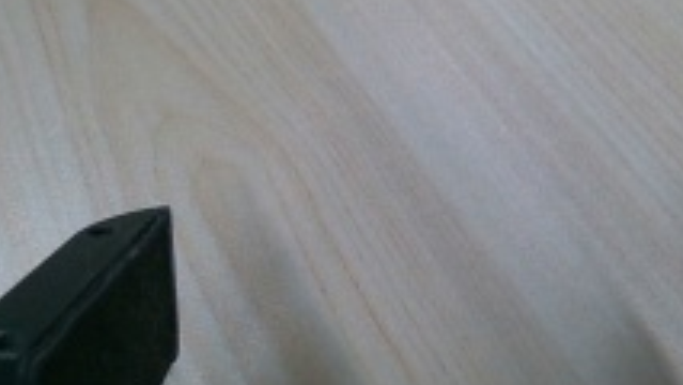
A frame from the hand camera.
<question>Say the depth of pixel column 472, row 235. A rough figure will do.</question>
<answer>124 millimeters.</answer>
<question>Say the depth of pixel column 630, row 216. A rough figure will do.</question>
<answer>122 millimeters.</answer>
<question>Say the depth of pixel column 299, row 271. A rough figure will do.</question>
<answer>125 millimeters.</answer>
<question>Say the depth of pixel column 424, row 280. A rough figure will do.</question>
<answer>122 millimeters.</answer>
